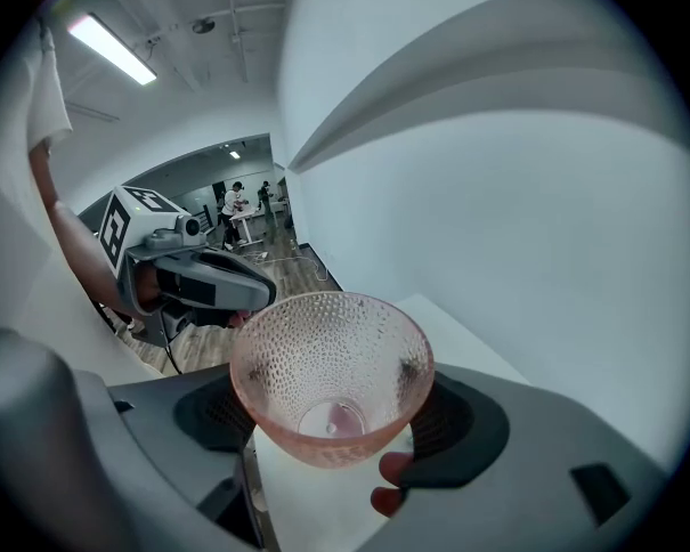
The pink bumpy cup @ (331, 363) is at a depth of 0.1 meters.
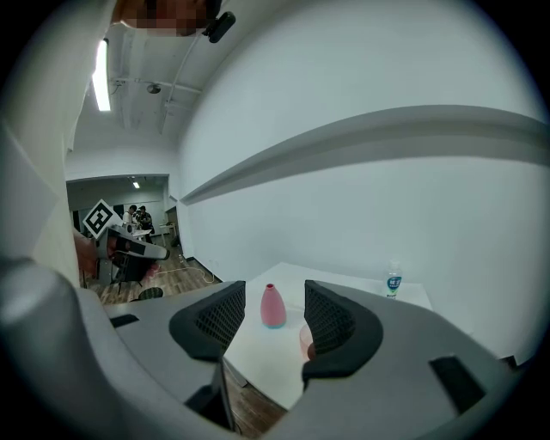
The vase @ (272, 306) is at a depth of 0.3 meters.
